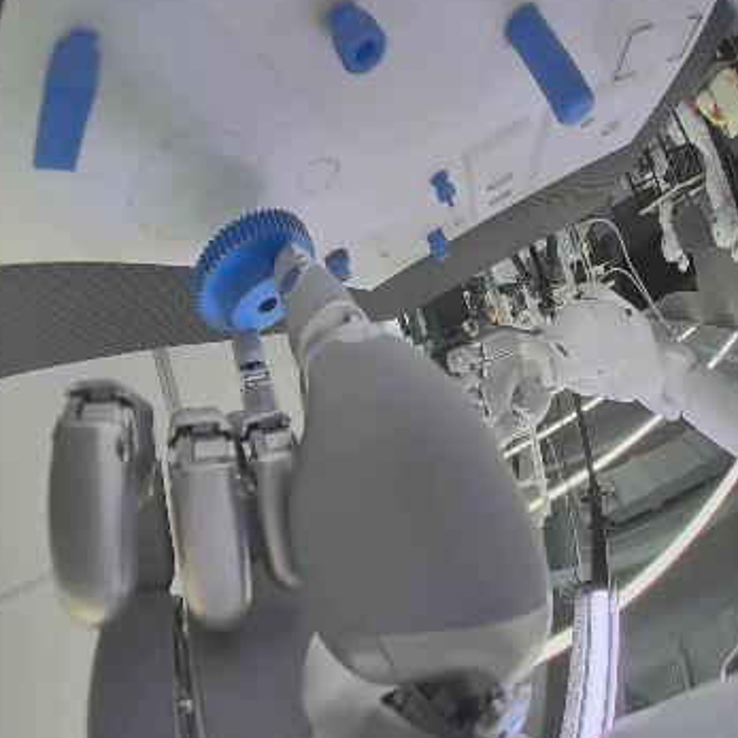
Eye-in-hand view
**Question:** Guess how far pixel 239,173 is from the lens.
**Answer:** The camera is 11.2 centimeters from pixel 239,173.

**Question:** What's the camera's distance to pixel 462,190?
**Answer:** Somewhere near 22.4 centimeters.

**Question:** Which has the lower depth value, pixel 341,105 or pixel 317,69?
**Answer:** Looks like pixel 317,69.

**Question:** How far are pixel 118,290 and pixel 164,137 from each other?
**Answer:** My estimate is 10.6 centimeters.

